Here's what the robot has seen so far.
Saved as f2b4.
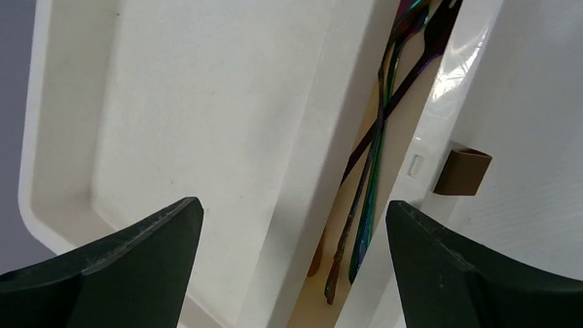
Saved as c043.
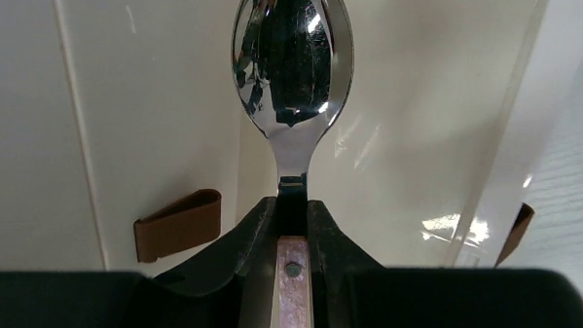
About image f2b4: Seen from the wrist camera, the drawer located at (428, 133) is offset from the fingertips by 0.049 m to the right.
